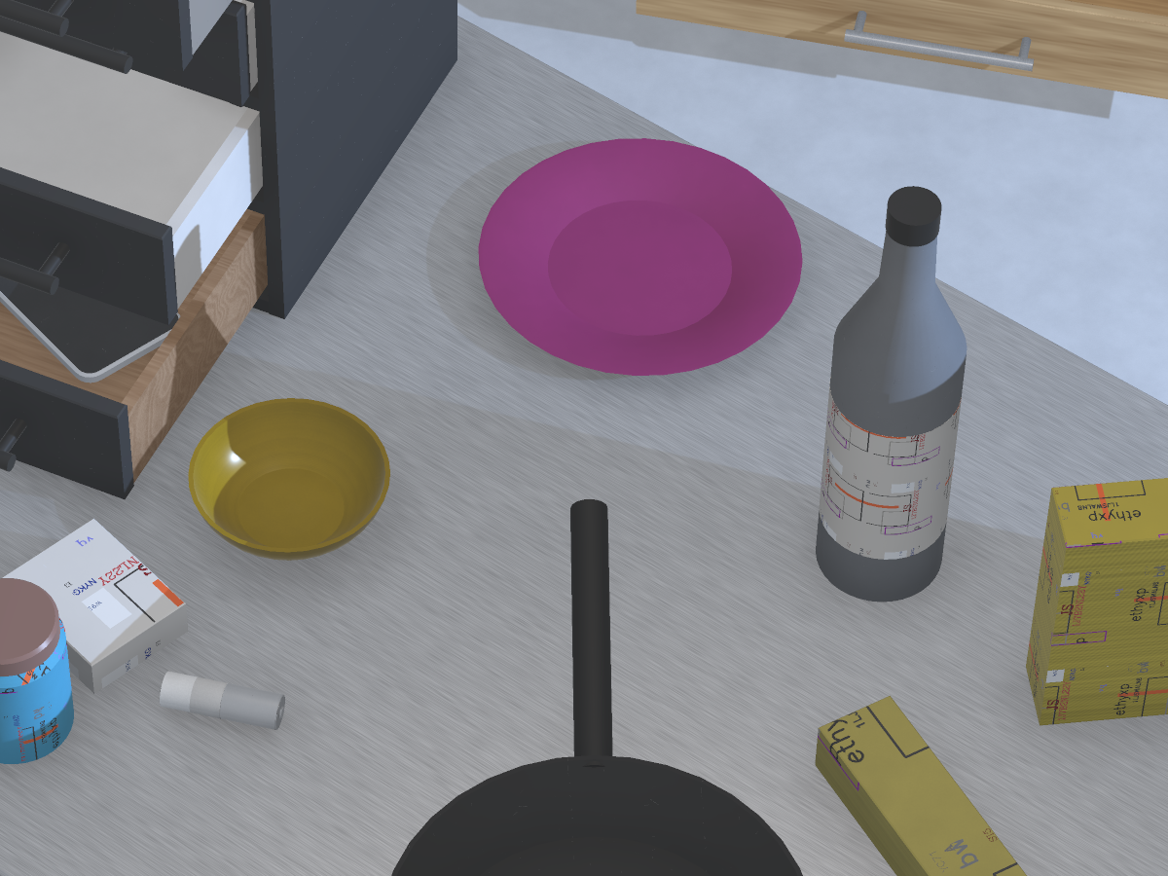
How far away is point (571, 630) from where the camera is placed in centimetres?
276.9

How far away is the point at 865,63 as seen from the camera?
4.361m

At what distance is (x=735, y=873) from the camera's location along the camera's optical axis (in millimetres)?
2639

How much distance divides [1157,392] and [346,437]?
1423 millimetres

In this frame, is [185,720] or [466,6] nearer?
[185,720]

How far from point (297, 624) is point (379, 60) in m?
0.385

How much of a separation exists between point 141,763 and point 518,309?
1.330ft

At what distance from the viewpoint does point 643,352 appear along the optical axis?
2.898 m

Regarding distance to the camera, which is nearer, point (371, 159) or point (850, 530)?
point (850, 530)

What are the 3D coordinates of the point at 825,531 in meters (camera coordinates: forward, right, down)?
(2.773, 0.143, 0.055)

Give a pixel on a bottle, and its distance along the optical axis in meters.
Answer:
(893, 418), 2.662 meters

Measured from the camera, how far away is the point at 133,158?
113.08 inches

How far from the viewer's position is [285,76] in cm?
278.4

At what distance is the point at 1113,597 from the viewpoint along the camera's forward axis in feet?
8.675

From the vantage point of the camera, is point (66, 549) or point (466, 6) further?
point (466, 6)

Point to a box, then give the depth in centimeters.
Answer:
[105,603], 274.1 centimeters

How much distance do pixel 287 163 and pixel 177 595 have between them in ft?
0.893

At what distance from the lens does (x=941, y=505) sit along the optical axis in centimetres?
274.6

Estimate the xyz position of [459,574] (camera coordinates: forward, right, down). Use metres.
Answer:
(2.795, -0.074, 0.081)
